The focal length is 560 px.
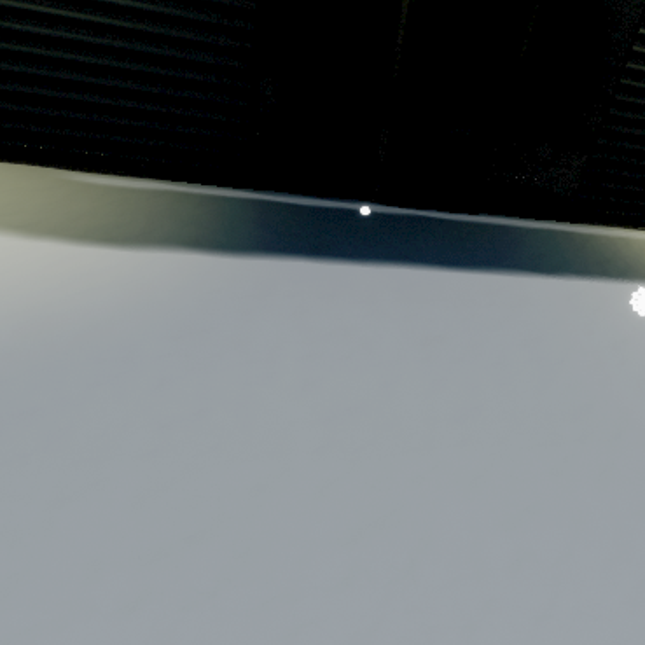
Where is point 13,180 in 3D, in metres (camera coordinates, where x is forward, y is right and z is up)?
(4.29, -2.03, 0.92)

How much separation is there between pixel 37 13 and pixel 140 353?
3.12m

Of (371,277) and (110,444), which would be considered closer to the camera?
(110,444)

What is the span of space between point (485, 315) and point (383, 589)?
2.11 m

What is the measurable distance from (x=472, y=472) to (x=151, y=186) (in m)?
3.39

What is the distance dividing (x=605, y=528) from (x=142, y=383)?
2.06 m

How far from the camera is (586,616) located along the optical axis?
5.63 feet

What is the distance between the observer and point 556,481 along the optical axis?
7.42 ft

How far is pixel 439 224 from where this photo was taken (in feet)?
15.5

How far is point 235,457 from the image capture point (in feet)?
7.35

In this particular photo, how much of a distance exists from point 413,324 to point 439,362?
1.27 feet

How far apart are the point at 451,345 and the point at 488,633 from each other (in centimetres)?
173

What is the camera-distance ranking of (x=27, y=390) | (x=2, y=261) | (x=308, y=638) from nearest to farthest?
(x=308, y=638), (x=27, y=390), (x=2, y=261)

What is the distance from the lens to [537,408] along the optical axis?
8.83 ft

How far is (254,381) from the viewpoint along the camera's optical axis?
2668 millimetres

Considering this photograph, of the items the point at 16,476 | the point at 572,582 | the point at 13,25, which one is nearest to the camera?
the point at 572,582

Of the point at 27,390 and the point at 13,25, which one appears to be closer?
the point at 27,390

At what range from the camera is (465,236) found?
180 inches

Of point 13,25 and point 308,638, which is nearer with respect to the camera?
point 308,638

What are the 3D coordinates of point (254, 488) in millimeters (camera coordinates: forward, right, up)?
(2114, -242, -630)

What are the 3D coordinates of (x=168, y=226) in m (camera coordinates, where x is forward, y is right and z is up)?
(3.99, -0.97, 0.61)

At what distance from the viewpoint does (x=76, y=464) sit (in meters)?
2.15

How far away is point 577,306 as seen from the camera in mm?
3723
